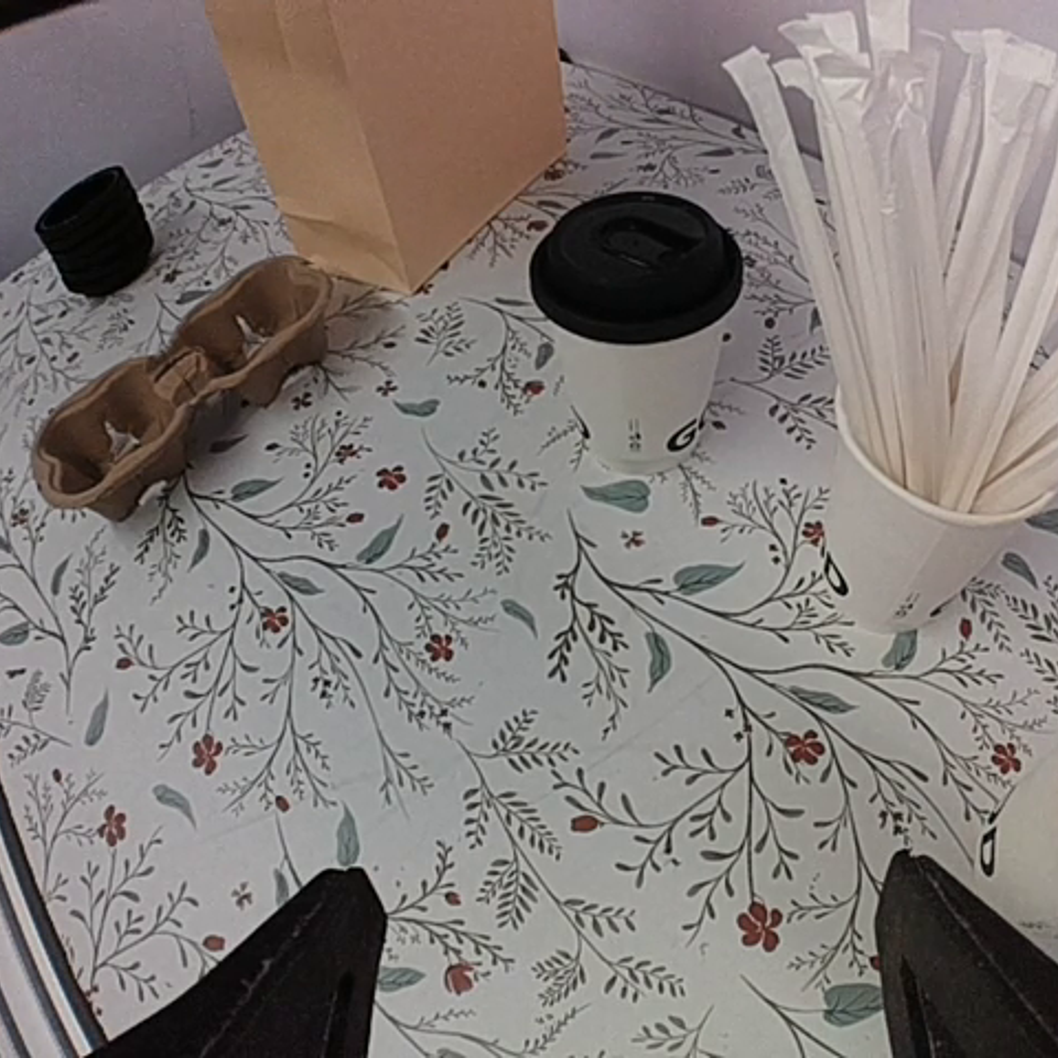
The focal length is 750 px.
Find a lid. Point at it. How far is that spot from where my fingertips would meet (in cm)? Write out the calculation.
Where the fingertips would meet: pixel (624, 908), depth ≈ 9.3 cm
Lid: pixel (638, 265), depth ≈ 28.2 cm
Forward = object depth - fingertip depth = 28.2 - 9.3 = 18.9 cm
Right of the fingertips ≈ 0.8 cm
Down from the fingertips ≈ -15.3 cm
Straight-line distance = √(forward² + right² + down²) = √(18.9² + 0.8² + (-15.3)²) = 24.3 cm
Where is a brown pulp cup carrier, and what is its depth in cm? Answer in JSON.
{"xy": [113, 439], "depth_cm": 39.9}
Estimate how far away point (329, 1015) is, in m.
0.079
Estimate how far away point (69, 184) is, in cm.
61.2
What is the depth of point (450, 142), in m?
0.437
